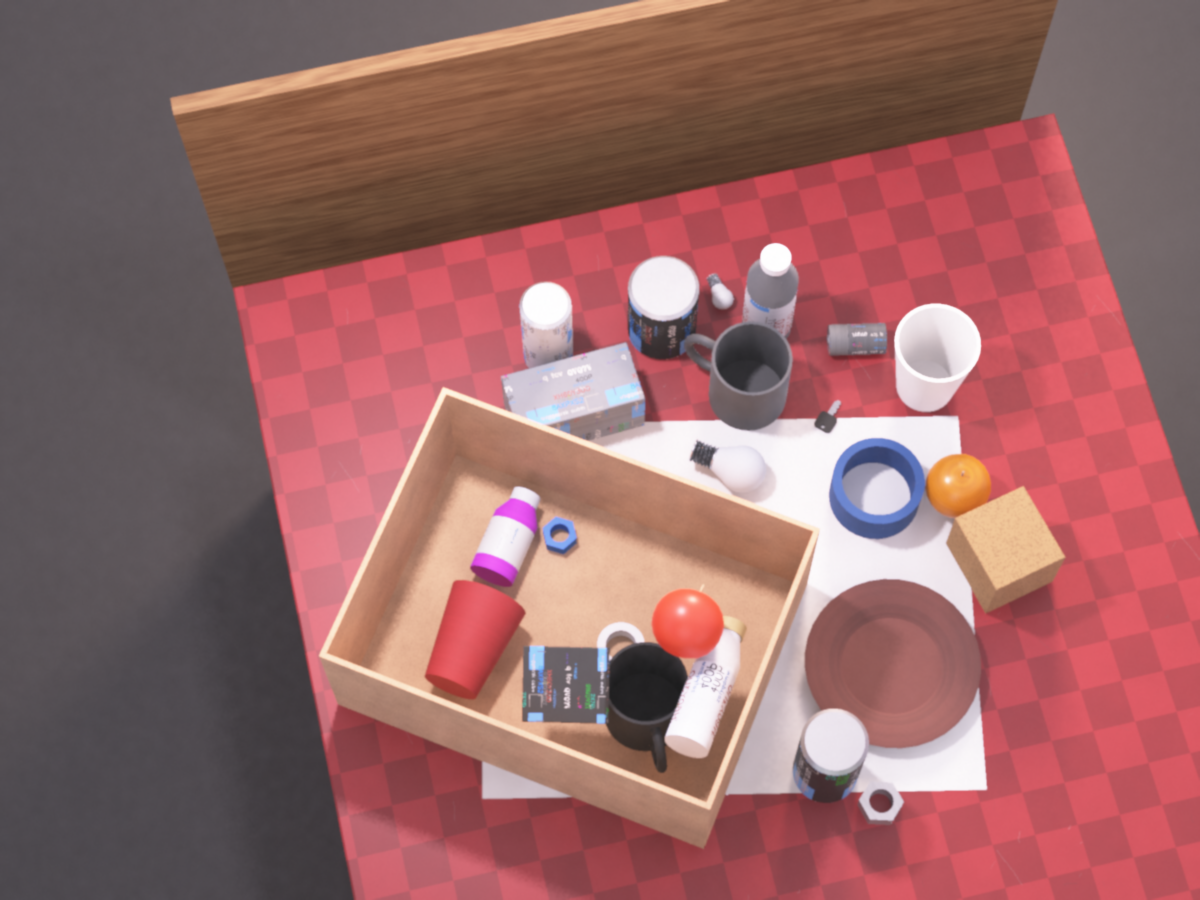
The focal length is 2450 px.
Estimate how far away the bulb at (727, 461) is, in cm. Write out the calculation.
Real size ≈ 8.1 cm
Endpoints: (694, 445), (763, 479)
Apparent size = √((763 - 694)² + (479 - 445)²) = 77 px
Distance = focal length × real size / apparent size = 2450 × 8.1 / 77 = 257.7 cm
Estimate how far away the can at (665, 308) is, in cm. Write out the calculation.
Real size ≈ 7.2 cm
Endpoints: (628, 308), (697, 308)
Apparent size = 697 - 628 = 69 px
Distance = focal length × real size / apparent size = 2450 × 7.2 / 69 = 255.7 cm
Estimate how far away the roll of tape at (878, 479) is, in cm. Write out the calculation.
Real size ≈ 10.5 cm
Endpoints: (860, 536), (891, 440)
Apparent size = √((891 - 860)² + (536 - 440)²) = 101 px
Distance = focal length × real size / apparent size = 2450 × 10.5 / 101 = 254.7 cm
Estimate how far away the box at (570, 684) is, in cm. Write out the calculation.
Real size ≈ 8.3 cm
Endpoints: (523, 683), (608, 685)
Apparent size = √((608 - 523)² + (685 - 683)²) = 85 px
Distance = focal length × real size / apparent size = 2450 × 8.3 / 85 = 239.2 cm
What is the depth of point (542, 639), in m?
2.522
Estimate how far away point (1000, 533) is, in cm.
248.1
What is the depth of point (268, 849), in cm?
324.4
